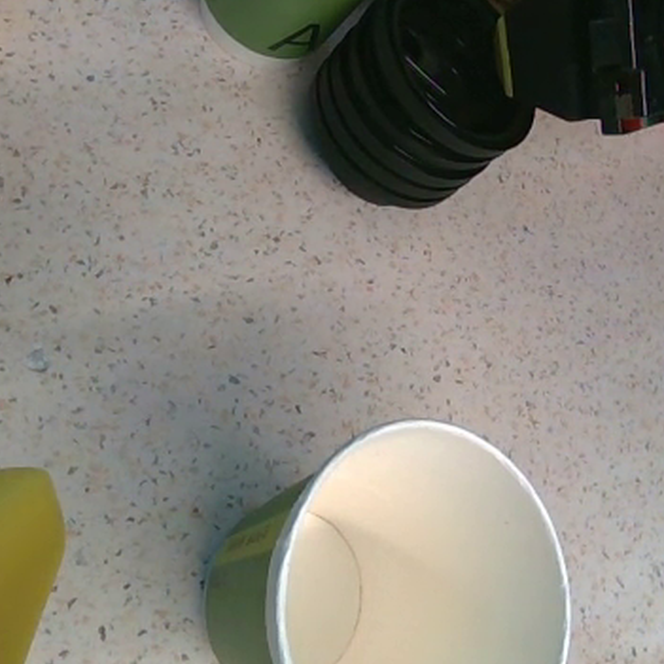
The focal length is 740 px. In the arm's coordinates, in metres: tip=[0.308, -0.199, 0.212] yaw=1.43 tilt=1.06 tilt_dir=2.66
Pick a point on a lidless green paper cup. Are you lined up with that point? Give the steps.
Lidless green paper cup: pixel (417, 593)
Where the gripper would land if it went straight down: (105, 579)
Error right in the picture ≈ 0.097 m
Error up in the picture ≈ -0.002 m
Picture right, in the arm's axes = (cos(yaw), sin(yaw)) = (cos(1.43), sin(1.43)) = (0.140, 0.990)
Picture up, in the arm's axes = (-sin(yaw), cos(yaw)) = (-0.990, 0.140)
Move = error right * picture right + error up * picture up = 0.097 * (0.140, 0.990) + (-0.002) * (-0.990, 0.140) = (0.016, 0.096) m
Target = tip + move = (0.308, -0.199) + (0.016, 0.096) = (0.324, -0.103) m
Length of the move = sqrt(0.016^2 + 0.096^2) = 0.097 m
Lined up (within 0.02 m)? 0.097 >= 0.02, so no
